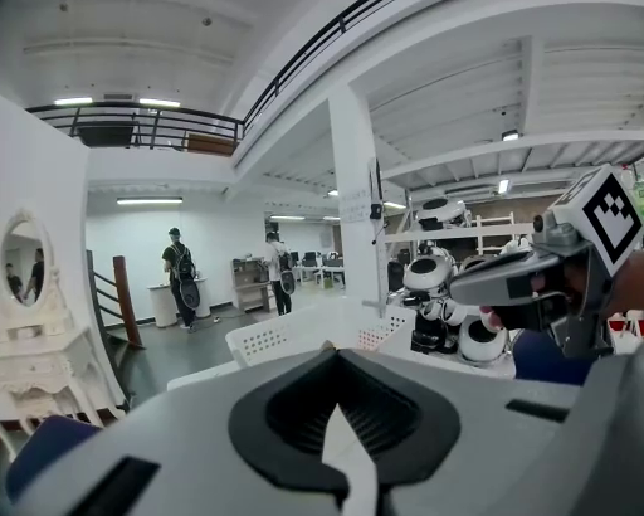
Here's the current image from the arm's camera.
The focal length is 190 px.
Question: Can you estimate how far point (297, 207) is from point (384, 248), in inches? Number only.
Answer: 192.7

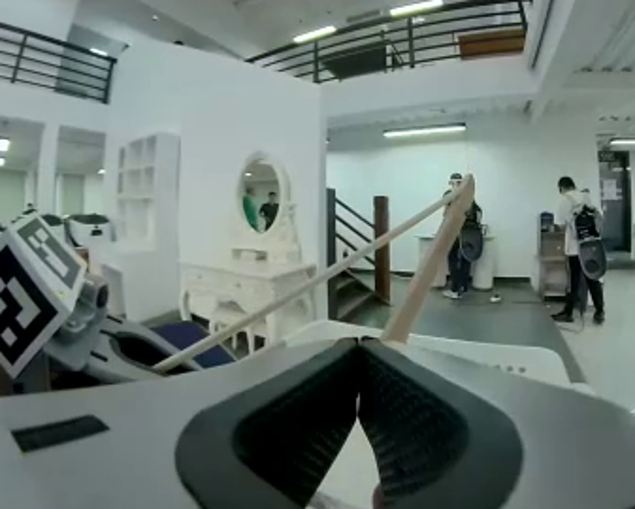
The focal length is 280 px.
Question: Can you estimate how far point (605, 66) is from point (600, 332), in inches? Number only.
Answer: 115.9

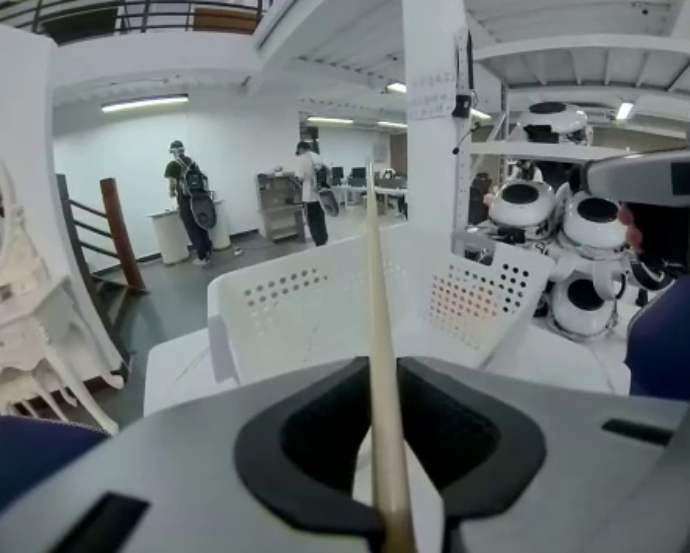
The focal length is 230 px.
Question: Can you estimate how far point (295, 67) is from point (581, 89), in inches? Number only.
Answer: 128.3

